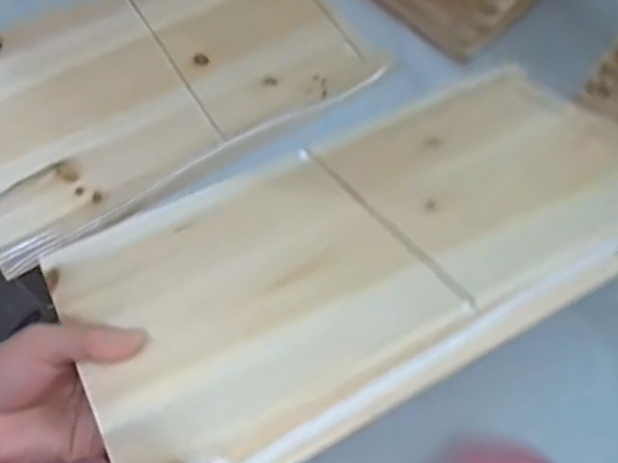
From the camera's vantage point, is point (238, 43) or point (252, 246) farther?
point (238, 43)

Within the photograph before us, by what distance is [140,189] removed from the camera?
1.790 feet

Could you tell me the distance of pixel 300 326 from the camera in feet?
1.28

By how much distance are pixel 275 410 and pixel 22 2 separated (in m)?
0.48

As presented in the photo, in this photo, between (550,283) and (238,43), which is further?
(238,43)

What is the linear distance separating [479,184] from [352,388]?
0.16m

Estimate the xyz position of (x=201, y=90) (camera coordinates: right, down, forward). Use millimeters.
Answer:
(-93, -119, 592)

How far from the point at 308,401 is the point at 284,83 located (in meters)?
0.33

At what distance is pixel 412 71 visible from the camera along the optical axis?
0.65 m

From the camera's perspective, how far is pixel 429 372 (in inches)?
14.68

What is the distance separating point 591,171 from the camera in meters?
0.45

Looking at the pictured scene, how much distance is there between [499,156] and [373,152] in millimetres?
77

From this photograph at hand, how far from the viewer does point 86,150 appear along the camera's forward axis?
54.7 cm

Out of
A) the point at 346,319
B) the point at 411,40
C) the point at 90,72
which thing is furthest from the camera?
the point at 411,40

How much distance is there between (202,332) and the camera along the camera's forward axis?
1.306ft

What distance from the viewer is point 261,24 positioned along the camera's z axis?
62.7 centimetres

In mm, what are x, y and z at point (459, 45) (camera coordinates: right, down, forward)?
(127, -163, 657)

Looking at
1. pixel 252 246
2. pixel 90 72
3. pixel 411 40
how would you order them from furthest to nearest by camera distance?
pixel 411 40, pixel 90 72, pixel 252 246

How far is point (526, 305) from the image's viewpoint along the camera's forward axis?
393 millimetres

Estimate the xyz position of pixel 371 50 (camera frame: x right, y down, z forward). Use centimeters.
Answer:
(5.1, -16.0, 64.8)

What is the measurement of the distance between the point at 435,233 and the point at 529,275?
0.185 feet

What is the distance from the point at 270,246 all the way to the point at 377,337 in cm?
9.3

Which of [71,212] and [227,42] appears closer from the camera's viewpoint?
[71,212]
